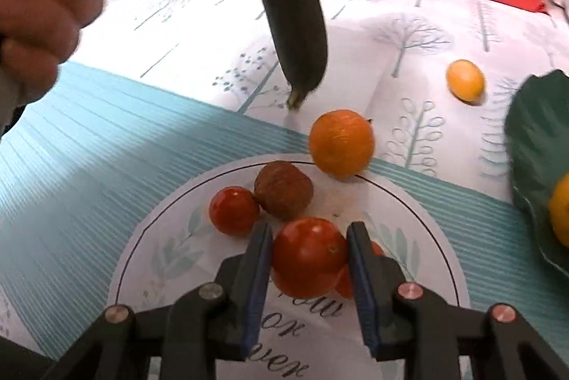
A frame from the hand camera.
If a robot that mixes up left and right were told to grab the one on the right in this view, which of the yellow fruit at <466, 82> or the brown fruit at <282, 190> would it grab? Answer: the brown fruit
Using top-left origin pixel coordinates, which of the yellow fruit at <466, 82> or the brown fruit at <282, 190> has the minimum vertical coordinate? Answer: the yellow fruit
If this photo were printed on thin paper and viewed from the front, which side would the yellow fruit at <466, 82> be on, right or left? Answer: right
